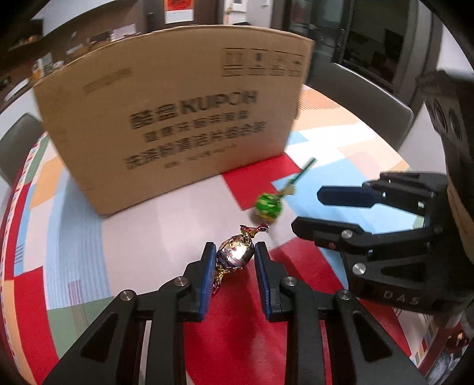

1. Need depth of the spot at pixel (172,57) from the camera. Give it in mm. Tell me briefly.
It's about 82 mm away.
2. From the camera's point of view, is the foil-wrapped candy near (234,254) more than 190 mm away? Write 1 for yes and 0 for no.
0
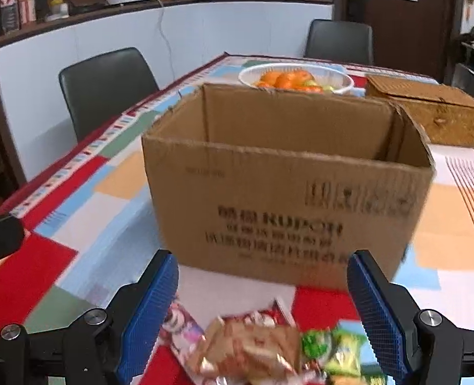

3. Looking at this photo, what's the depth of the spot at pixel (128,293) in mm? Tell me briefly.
It's roughly 91 mm from the lens.
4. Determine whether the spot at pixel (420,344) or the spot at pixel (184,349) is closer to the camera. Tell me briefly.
The spot at pixel (420,344) is nearer the lens.
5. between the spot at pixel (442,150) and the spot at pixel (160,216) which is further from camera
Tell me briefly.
The farther one is the spot at pixel (442,150).
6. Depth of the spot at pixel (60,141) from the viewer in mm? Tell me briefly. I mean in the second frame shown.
It's about 1089 mm away.
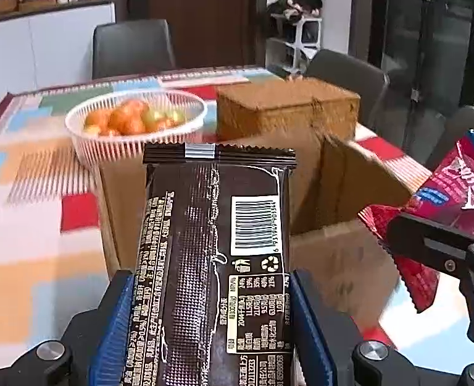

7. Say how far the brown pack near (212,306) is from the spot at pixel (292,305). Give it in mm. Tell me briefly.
approx 25 mm
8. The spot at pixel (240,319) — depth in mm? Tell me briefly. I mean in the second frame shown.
The camera is 259 mm from the spot at pixel (240,319).
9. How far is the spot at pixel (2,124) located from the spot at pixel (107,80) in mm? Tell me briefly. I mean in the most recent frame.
Straight line: 404 mm.
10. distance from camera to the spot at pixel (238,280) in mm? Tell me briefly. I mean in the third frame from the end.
135 mm, roughly.
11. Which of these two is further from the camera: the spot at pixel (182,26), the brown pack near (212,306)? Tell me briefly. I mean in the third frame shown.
The spot at pixel (182,26) is more distant.
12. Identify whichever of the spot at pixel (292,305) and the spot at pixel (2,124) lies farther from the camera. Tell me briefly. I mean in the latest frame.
The spot at pixel (2,124) is more distant.
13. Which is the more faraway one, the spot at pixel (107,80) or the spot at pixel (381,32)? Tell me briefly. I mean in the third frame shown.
It's the spot at pixel (381,32).
